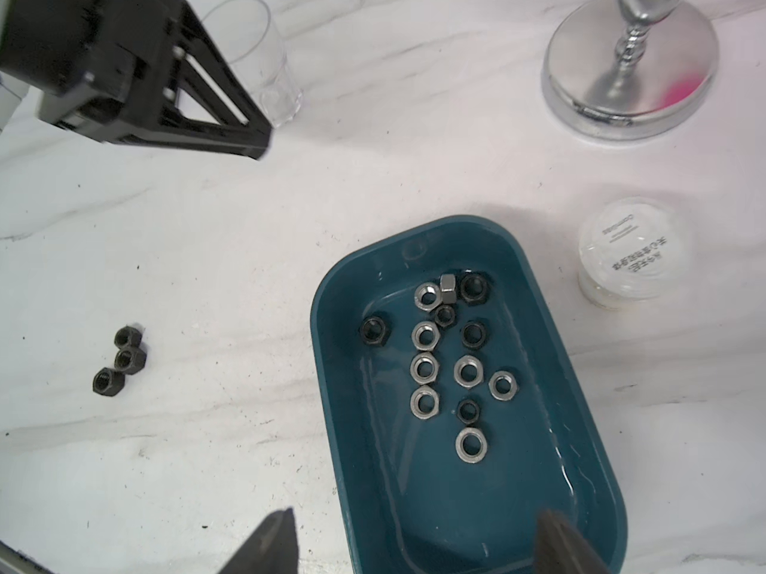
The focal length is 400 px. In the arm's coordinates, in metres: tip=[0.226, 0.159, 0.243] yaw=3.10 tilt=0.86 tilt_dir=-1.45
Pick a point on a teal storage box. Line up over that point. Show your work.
Teal storage box: at (477, 534)
Going straight down, the gripper lands at: (475, 494)
Error right in the image ≈ 0.000 m
Error up in the image ≈ -0.025 m
Image right, in the arm's axes = (cos(yaw), sin(yaw)) = (cos(3.10), sin(3.10)) = (-0.999, 0.042)
Image up, in the arm's axes = (-sin(yaw), cos(yaw)) = (-0.042, -0.999)
Move = error right × image right + error up × image up = 0.000 × (-0.999, 0.042) + (-0.025) × (-0.042, -0.999) = (0.001, 0.025) m
Goal = tip + move = (0.226, 0.159) + (0.001, 0.025) = (0.227, 0.184) m
Length of the move = √(0.001² + 0.025²) = 0.025 m
Lined up to begin with (within 0.02 m)? 0.025 ≥ 0.02, so no
